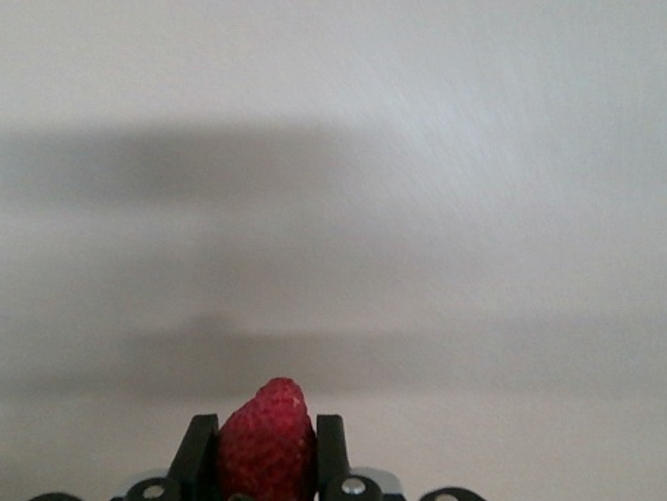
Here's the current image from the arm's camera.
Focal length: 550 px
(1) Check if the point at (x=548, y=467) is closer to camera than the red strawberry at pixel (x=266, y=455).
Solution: No
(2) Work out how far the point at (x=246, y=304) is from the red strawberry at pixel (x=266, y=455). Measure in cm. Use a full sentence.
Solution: The real-world distance between the point at (x=246, y=304) and the red strawberry at pixel (x=266, y=455) is approximately 9.7 centimetres.
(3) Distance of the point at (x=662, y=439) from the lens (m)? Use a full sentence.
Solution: From the viewpoint of this photo, the point at (x=662, y=439) is 0.248 metres away.
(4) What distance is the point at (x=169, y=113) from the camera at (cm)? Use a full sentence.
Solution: Measured from the camera, the point at (x=169, y=113) is 21.2 centimetres away.
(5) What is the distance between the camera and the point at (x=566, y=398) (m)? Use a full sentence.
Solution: The point at (x=566, y=398) appears at a camera distance of 0.242 metres.
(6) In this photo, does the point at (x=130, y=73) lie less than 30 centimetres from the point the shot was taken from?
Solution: Yes
